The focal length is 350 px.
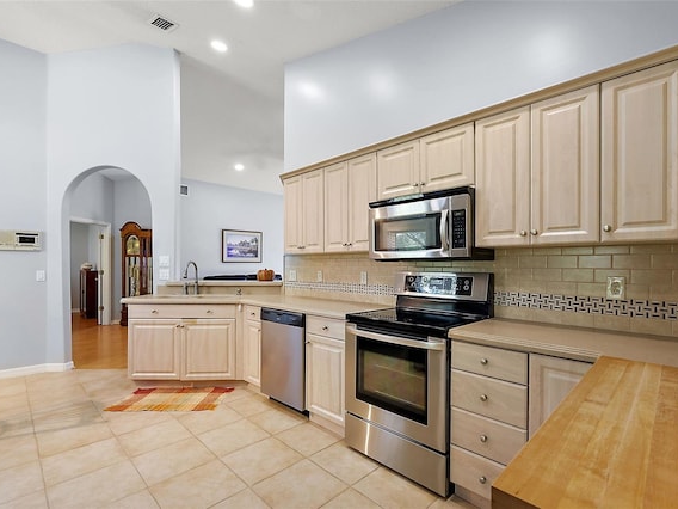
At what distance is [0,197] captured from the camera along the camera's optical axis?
3804 mm

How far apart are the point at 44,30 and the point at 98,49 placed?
0.46 metres

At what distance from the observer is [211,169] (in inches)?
294

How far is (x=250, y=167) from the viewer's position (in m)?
7.52

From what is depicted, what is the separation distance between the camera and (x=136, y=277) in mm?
6933

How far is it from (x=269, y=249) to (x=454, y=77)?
7.14m

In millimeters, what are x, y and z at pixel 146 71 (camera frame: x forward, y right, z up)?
(3956, -2125, 2026)

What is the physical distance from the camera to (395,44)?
3085 millimetres

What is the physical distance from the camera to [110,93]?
13.1 feet

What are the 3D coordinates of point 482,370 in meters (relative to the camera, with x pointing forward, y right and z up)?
(1.73, 0.72, -0.58)

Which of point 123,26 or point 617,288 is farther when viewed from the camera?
point 123,26

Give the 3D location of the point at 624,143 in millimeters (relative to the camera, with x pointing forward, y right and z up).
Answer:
(1626, 1358, 524)

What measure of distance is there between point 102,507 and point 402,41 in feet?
12.4

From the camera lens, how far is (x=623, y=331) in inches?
71.6

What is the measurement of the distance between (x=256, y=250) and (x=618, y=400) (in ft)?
27.9

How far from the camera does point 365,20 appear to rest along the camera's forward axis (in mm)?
3113

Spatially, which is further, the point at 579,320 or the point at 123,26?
the point at 123,26

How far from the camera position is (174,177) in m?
3.91

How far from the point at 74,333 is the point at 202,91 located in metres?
4.54

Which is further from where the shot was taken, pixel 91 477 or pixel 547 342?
pixel 91 477

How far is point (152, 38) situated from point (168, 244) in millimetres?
2152

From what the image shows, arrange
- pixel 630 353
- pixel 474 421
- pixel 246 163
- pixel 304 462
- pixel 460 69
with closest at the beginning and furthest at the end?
pixel 630 353, pixel 474 421, pixel 304 462, pixel 460 69, pixel 246 163

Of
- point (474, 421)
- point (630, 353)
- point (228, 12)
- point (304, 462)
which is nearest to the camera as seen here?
point (630, 353)
